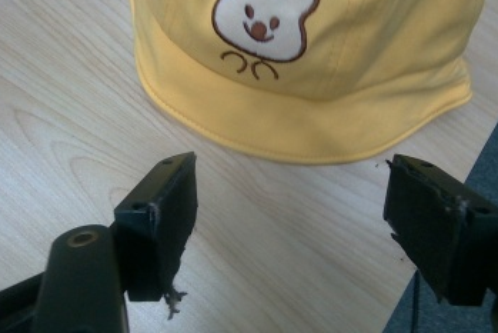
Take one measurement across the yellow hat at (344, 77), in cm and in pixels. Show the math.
Real size ≈ 19.9 cm
Edge pixels: (140, 77), (468, 77)
Size in the image = 468 - 140 = 328 px
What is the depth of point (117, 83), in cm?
19.3
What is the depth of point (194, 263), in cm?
17.2
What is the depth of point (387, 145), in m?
0.197
